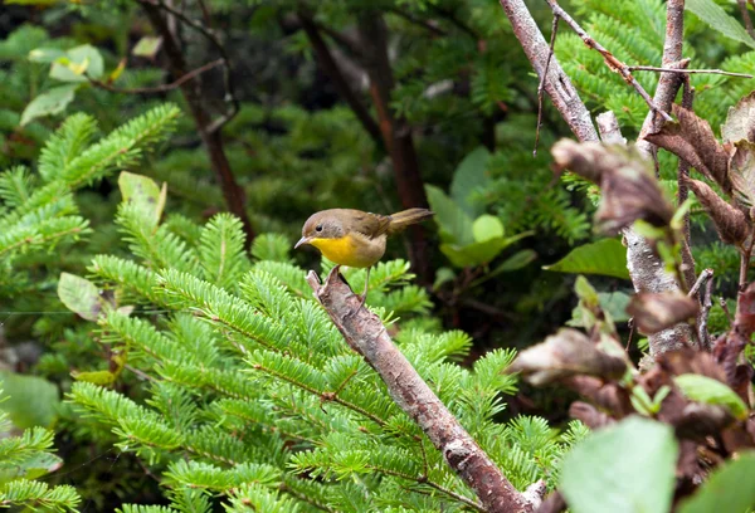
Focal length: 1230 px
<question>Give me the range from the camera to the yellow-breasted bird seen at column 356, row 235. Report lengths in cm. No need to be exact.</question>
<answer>about 104 cm</answer>
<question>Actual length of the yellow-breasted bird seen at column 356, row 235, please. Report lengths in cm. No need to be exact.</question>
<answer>about 12 cm</answer>
